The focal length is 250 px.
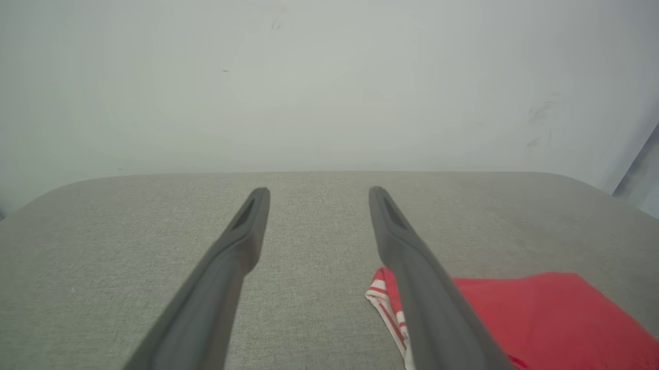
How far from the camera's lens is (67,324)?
192 mm

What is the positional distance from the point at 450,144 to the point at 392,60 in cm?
29.2

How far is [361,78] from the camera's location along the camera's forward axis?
0.583 m

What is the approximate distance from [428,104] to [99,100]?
753mm

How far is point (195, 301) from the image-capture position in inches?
2.32

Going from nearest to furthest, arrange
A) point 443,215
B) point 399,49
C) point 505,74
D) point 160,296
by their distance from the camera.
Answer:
point 160,296, point 443,215, point 399,49, point 505,74

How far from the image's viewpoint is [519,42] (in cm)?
59.9

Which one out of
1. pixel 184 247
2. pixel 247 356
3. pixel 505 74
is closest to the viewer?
pixel 247 356

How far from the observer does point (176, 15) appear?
18.69 inches

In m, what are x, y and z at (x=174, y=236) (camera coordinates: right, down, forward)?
(-0.180, 0.072, 0.289)

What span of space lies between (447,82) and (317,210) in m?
0.493

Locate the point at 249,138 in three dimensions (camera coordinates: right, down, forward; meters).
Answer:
(-0.191, -0.089, 0.605)

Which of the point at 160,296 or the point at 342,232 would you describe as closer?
the point at 160,296

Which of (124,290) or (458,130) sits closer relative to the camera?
(124,290)

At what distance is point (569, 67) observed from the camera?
0.648 meters

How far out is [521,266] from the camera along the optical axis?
0.280 metres

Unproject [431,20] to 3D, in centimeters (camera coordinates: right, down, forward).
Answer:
(22.7, -34.4, 54.9)

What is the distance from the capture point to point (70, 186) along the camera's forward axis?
40.8 centimetres

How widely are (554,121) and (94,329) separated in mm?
1047

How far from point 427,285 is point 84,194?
1.659ft

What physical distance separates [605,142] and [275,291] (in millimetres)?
1147

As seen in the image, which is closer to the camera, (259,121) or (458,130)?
(259,121)

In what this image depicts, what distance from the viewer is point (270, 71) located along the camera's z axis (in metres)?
0.547
